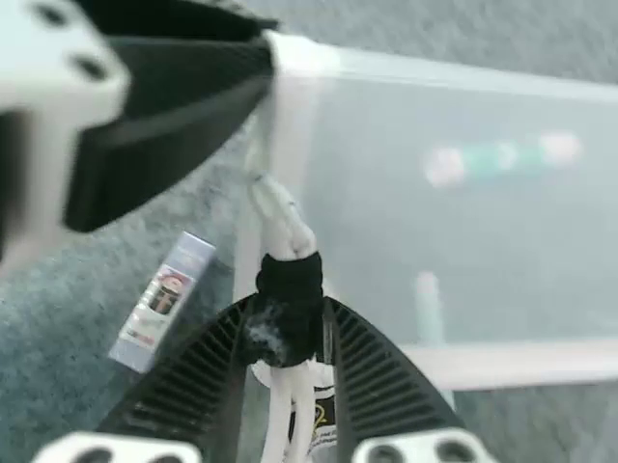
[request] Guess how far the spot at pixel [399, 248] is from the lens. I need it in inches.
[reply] 7.6
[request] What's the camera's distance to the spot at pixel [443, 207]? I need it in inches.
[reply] 7.9
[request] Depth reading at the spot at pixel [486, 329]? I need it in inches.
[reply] 8.2
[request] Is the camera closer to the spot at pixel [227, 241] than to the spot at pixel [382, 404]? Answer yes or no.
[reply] No.
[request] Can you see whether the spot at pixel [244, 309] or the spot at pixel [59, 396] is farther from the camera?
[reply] spot at pixel [59, 396]
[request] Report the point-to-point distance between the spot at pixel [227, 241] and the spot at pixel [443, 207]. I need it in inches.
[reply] 4.1
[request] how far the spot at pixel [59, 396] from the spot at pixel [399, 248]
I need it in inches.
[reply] 6.2
